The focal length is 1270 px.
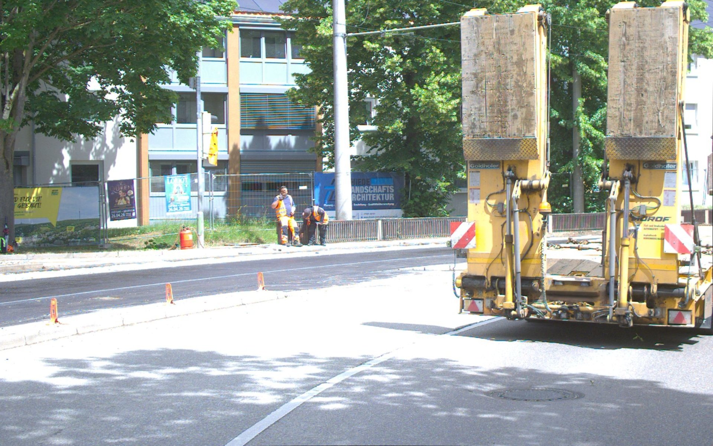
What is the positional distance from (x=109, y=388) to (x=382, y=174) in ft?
107

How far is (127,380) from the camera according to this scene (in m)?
10.6

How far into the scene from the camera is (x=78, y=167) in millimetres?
47711

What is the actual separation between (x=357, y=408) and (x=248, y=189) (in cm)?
4073

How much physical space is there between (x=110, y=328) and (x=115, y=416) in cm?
532

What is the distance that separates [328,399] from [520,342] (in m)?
4.37

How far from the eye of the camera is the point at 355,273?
2415 centimetres

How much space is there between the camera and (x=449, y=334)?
14380 millimetres

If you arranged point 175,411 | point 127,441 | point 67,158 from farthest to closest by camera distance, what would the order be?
point 67,158 → point 175,411 → point 127,441

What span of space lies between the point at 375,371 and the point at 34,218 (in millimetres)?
28015

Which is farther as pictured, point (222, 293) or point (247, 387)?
point (222, 293)

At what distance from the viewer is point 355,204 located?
35.8 m

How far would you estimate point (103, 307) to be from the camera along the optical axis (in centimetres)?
1718

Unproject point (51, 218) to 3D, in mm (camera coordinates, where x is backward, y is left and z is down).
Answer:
(-37715, 8959, 7)

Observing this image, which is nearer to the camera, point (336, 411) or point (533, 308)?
point (336, 411)

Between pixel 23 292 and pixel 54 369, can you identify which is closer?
pixel 54 369

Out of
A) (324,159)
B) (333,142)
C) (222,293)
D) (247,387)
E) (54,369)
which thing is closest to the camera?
(247,387)

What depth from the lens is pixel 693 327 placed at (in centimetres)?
1253

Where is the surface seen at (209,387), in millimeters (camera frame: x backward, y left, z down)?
(-10206, 1163, 1347)

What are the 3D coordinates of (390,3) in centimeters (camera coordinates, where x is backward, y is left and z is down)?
(-3906, -110, -656)

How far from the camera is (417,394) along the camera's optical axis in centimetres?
996

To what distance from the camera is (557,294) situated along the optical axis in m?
13.1

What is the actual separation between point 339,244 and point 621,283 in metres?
21.8
